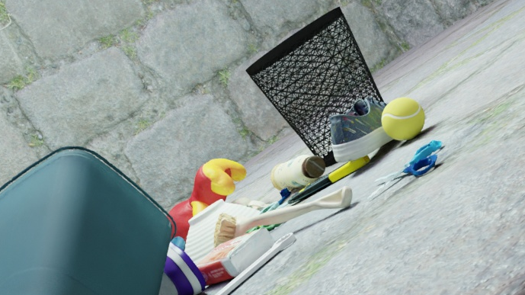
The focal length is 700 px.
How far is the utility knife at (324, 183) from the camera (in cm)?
116.5
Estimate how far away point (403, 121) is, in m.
1.04
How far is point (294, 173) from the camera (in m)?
1.28
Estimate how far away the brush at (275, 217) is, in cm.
97.9
